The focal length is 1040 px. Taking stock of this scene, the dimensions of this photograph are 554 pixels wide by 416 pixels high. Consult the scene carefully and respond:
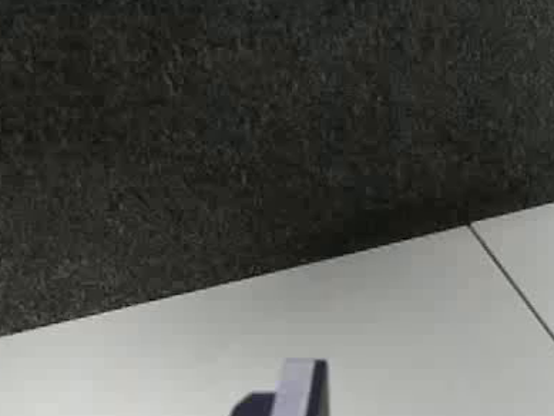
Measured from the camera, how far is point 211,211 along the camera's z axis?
1.48 metres

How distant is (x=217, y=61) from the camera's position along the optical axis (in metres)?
1.41

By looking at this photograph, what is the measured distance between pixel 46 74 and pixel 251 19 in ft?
0.91

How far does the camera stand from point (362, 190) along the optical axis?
1461 mm

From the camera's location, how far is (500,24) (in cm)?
138.0

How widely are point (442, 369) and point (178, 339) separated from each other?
14.32 inches

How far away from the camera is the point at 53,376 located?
120.5cm

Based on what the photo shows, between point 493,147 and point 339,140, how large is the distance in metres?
0.21

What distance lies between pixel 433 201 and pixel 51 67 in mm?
538

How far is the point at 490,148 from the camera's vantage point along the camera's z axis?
4.718 ft

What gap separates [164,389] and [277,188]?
44.3 cm

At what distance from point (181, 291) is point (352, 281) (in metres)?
0.34

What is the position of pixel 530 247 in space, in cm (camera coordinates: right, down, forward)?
(31.1, 4.7, 125.1)

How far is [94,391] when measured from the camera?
3.714 ft

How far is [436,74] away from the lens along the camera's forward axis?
4.606 feet

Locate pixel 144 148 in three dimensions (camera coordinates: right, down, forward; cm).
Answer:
(-17.5, -7.8, 145.1)

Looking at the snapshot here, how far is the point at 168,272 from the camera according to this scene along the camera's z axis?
59.42 inches

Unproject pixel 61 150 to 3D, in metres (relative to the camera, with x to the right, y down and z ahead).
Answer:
(-0.282, -0.075, 1.453)
